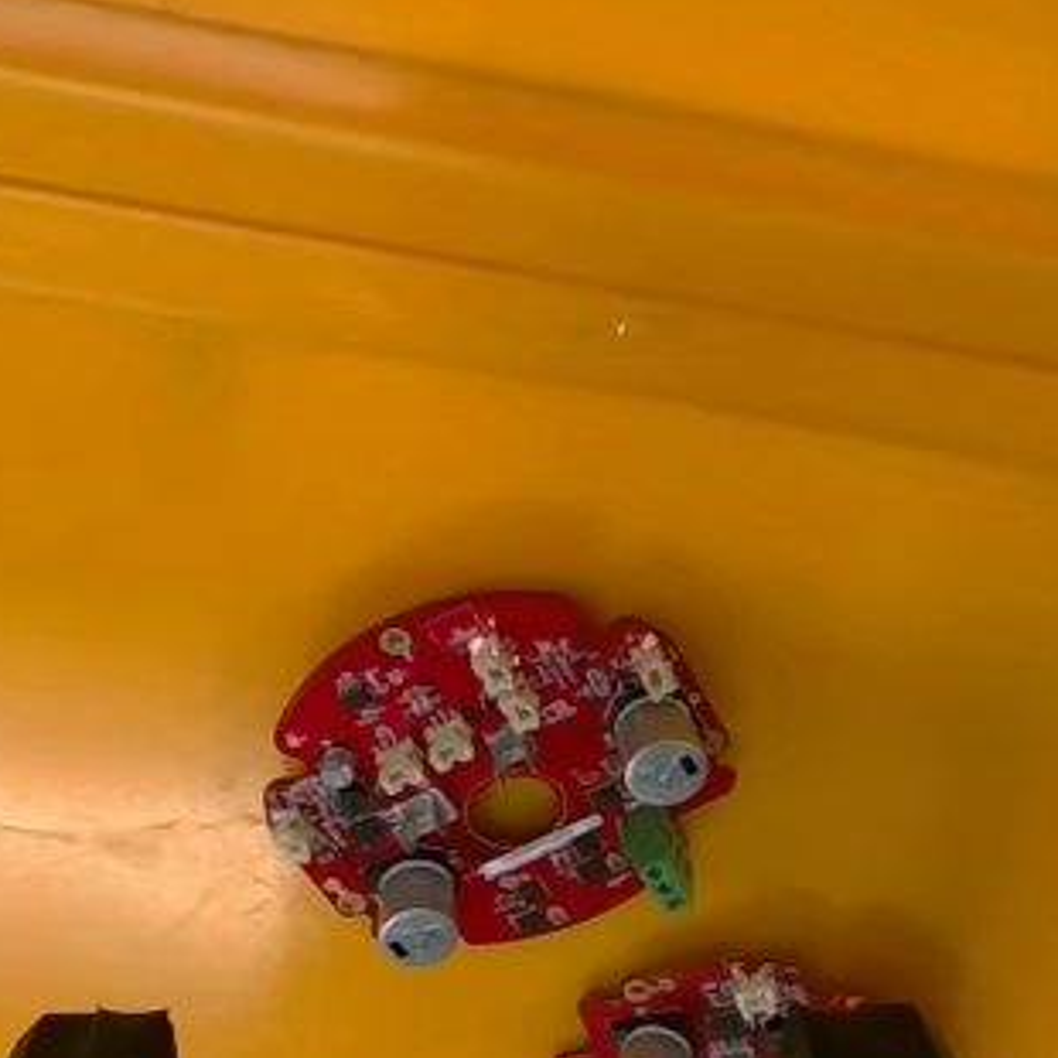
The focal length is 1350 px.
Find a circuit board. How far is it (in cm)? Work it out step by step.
Position in the image: (411, 735)
Edges: (302, 862), (687, 670)
Size in the image = sqrt((687 - 302)^2 + (862 - 670)^2) = 430 px
True size ≈ 8.9 cm
Depth = focal length * true size / size in the image = 1350 * 8.9 / 430 = 27.9 cm
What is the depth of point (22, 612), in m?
0.270
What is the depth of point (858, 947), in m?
0.299
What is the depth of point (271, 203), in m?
0.181
